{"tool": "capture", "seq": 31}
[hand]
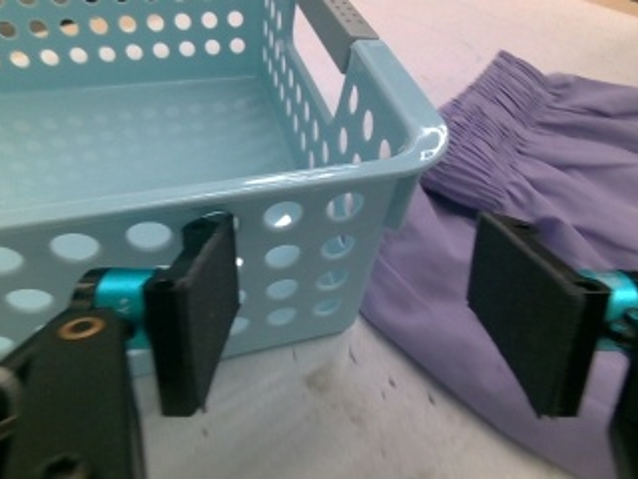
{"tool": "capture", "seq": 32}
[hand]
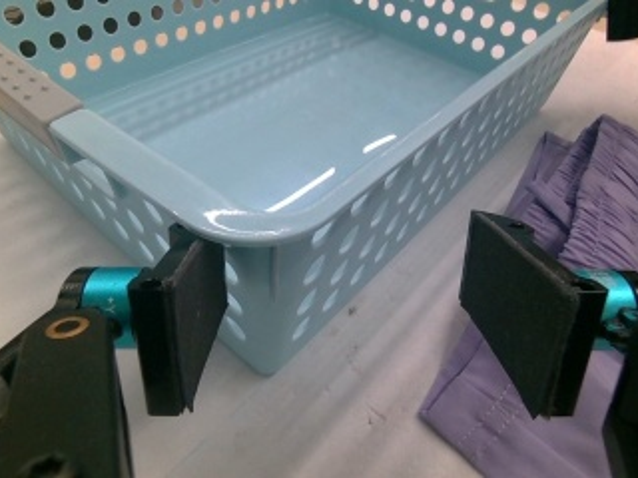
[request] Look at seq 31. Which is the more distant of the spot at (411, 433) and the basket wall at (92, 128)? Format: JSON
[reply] {"estimate": "basket wall at (92, 128)"}
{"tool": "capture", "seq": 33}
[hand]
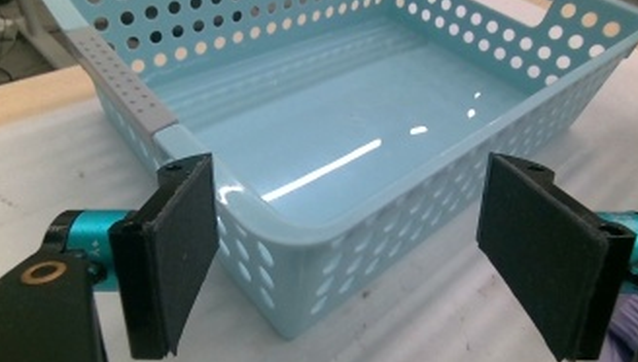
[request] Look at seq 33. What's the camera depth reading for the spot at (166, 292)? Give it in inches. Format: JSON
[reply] {"estimate_in": 2.8}
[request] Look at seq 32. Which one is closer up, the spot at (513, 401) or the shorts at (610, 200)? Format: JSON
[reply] {"estimate": "spot at (513, 401)"}
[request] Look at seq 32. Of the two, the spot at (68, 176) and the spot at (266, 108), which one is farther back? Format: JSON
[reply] {"estimate": "spot at (266, 108)"}
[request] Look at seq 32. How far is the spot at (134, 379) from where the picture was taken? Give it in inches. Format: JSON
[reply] {"estimate_in": 5.4}
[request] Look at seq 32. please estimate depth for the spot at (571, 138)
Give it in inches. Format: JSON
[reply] {"estimate_in": 11.3}
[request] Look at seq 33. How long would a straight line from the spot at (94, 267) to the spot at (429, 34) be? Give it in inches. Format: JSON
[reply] {"estimate_in": 14.7}
